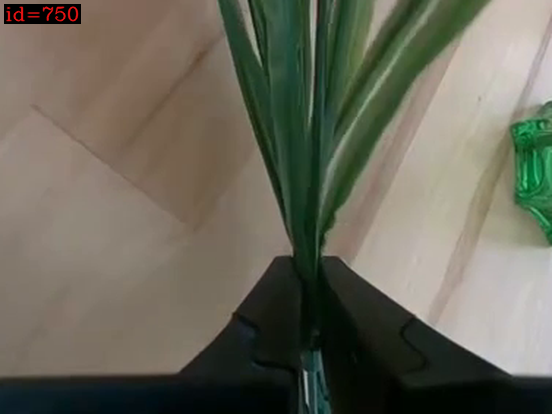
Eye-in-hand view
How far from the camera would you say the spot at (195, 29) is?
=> Roughly 118 millimetres.
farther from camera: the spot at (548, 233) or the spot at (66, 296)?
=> The spot at (548, 233) is more distant.
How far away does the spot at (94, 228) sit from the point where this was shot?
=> The camera is 101 millimetres from the spot at (94, 228).
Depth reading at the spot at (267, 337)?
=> About 68 millimetres.
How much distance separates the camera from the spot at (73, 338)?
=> Looks like 97 millimetres.
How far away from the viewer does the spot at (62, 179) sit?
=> Roughly 98 millimetres.
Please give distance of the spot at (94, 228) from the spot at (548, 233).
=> Somewhere around 182 millimetres.
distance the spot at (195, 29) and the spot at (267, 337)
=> It's about 83 millimetres.
